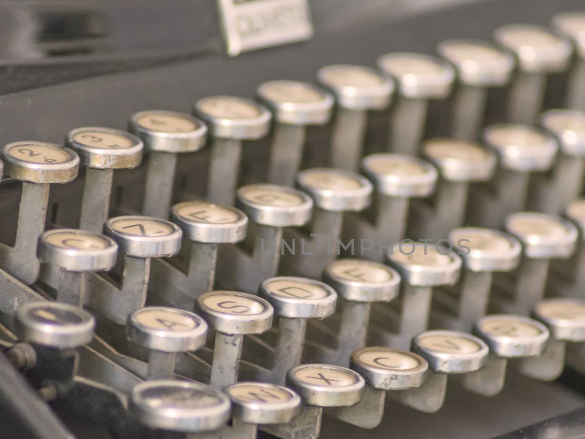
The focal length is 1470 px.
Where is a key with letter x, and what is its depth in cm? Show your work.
Pixel: (318, 399)
Endpoints: (280, 437), (348, 369)
Apparent size = sqrt((348 - 280)**2 + (437 - 369)**2) = 96 px
Physical size ~ 1.9 cm
Depth = focal length * physical size / apparent size = 1470 * 1.9 / 96 = 29.1 cm
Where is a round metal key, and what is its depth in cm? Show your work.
Pixel: (179, 406)
Endpoints: (129, 400), (229, 411)
Apparent size = sqrt((229 - 129)**2 + (411 - 400)**2) = 101 px
Physical size ~ 1.7 cm
Depth = focal length * physical size / apparent size = 1470 * 1.7 / 101 = 24.7 cm
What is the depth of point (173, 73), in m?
0.324
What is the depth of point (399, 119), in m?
0.360
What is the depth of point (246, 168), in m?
0.343
